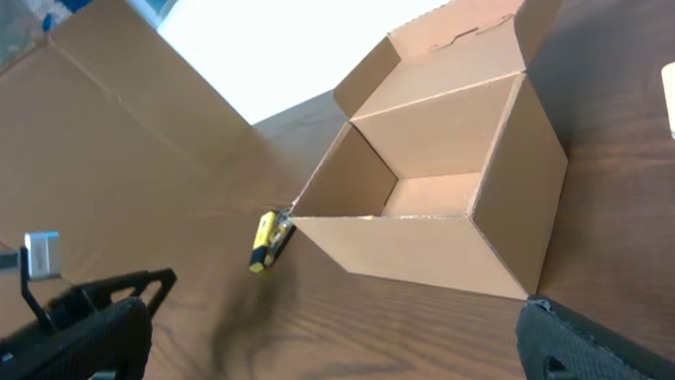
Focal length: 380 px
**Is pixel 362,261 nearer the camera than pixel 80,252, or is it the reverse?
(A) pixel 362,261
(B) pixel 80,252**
A

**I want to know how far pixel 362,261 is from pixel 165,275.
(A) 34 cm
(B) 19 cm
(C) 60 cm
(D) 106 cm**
B

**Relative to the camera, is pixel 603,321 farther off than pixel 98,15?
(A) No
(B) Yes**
A

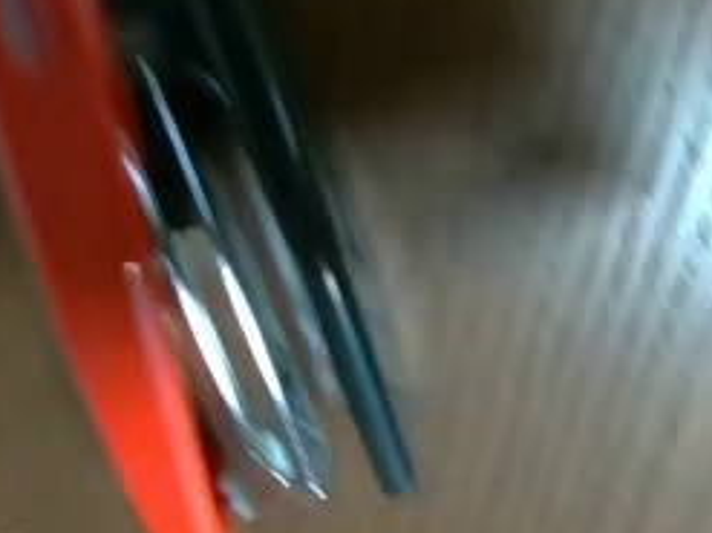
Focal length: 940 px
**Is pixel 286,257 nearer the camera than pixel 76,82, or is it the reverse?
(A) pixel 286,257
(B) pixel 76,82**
B

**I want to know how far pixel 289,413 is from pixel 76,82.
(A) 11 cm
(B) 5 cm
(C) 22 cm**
B

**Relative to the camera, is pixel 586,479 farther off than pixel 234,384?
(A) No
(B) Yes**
B

